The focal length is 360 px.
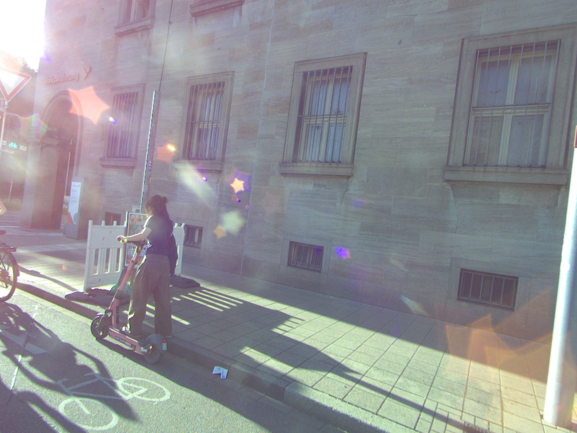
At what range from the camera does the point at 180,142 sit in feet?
31.3

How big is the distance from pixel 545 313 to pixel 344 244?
335 cm

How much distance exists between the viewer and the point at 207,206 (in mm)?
8978

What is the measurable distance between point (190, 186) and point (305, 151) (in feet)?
10.7

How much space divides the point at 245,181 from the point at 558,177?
587cm

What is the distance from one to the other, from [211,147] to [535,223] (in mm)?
7055

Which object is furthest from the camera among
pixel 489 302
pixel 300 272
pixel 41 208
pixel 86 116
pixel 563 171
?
pixel 41 208

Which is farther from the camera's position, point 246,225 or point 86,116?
point 86,116

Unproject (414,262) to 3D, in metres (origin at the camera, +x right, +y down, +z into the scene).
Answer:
(2.27, 0.81, 6.52)

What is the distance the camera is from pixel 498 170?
5.91 meters

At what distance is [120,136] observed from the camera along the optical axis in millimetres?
10848

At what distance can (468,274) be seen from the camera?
6238mm

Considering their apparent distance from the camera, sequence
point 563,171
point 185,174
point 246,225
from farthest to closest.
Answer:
point 185,174
point 246,225
point 563,171

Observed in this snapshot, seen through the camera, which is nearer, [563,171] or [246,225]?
[563,171]

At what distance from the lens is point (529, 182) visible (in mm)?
5726

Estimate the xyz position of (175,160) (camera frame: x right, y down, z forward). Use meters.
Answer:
(-3.04, -1.44, 9.47)

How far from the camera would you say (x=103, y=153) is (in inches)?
444

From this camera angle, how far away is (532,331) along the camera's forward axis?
559cm

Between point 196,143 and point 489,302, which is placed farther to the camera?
point 196,143

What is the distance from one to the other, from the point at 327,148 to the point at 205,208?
3.50 m

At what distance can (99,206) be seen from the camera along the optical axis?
1118 cm

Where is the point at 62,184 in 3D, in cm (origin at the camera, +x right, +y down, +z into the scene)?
(-924, -126, 1422)

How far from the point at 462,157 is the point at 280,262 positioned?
4043 mm
